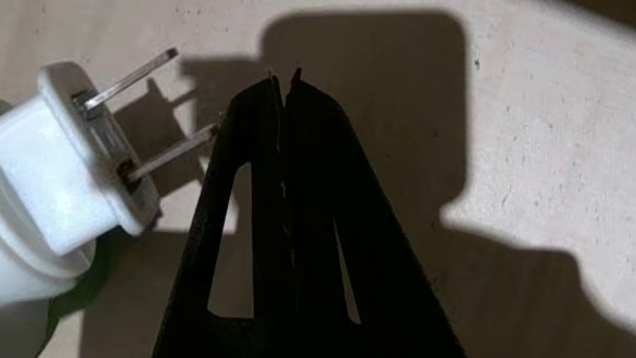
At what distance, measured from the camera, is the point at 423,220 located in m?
0.175

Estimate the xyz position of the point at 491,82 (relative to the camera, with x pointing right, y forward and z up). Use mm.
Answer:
(41, 174, 23)

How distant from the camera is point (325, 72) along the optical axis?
0.176m

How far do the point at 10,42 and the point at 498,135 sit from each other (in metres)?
0.127

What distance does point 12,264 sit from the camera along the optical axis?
0.099 m

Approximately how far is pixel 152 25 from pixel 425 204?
0.268ft

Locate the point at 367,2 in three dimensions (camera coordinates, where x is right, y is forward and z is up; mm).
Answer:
(12, 175, 44)

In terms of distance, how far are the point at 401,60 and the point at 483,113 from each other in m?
0.023

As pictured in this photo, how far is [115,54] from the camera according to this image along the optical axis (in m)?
0.178

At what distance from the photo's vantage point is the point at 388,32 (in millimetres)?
175

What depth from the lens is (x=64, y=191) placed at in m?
0.103

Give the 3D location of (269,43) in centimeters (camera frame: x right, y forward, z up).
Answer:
(-1.2, 17.6, 3.4)

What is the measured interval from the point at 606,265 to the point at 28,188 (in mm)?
131

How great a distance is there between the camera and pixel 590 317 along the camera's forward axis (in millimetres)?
174

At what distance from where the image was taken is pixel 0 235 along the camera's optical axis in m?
0.098

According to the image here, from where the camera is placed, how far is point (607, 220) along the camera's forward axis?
0.568ft
